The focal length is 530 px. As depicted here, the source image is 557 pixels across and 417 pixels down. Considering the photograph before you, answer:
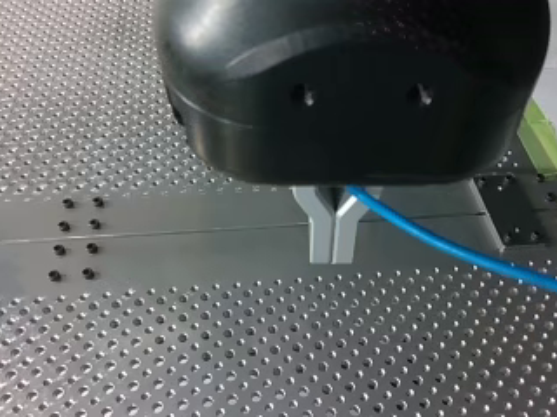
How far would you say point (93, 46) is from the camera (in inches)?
29.40

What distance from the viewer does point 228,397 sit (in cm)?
43.7

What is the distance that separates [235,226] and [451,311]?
23.0 cm

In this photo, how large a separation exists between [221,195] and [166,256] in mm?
96

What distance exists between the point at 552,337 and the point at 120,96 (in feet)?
1.836

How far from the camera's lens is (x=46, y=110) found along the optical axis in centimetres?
65.7

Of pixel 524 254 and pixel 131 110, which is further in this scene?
pixel 131 110

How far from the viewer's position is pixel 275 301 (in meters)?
0.496

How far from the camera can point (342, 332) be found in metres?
0.478

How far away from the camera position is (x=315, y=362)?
0.458 metres

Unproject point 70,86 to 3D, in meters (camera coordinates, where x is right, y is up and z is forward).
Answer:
(-0.264, 0.156, 0.689)

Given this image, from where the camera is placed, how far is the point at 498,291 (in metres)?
0.513

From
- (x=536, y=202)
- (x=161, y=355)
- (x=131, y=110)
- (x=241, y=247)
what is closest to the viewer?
(x=161, y=355)

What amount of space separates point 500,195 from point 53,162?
1.647 feet

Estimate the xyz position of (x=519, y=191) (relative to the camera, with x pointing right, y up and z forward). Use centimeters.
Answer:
(27.4, 1.9, 59.6)

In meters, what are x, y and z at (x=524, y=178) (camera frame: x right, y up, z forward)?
(0.288, 0.036, 0.615)

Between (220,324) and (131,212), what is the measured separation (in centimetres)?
16.3

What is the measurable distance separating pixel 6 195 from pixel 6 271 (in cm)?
10.1

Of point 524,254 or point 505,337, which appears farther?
point 524,254

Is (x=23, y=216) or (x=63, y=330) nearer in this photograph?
(x=63, y=330)

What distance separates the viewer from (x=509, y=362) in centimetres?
46.5

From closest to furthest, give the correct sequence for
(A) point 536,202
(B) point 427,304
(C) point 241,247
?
1. (B) point 427,304
2. (C) point 241,247
3. (A) point 536,202

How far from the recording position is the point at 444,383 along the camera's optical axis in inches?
17.71
